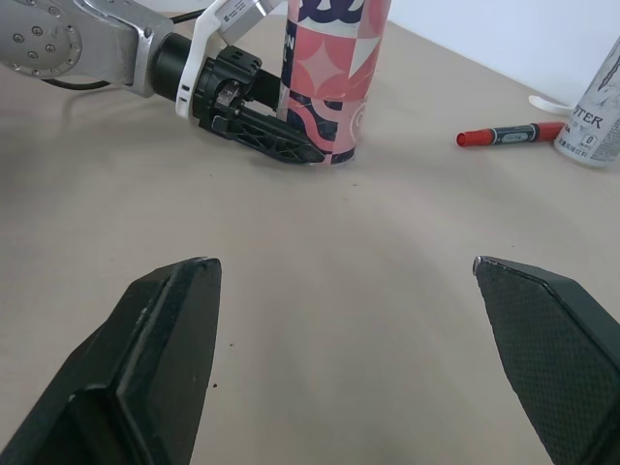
- How far apart are pixel (208, 305) and pixel (397, 326) in real space, point to point in cm? Just the number.
= 12.4
- Tell me how far into the scene pixel (397, 326) sits, measured from the camera. I need it in cm. Just the number.
= 18.8
- the camera and pixel (457, 147) less than 81 cm apart? Answer yes or no.
= Yes
- Tell me which of pixel (368, 256) and pixel (572, 284) sits nearer to the lens.
= pixel (572, 284)
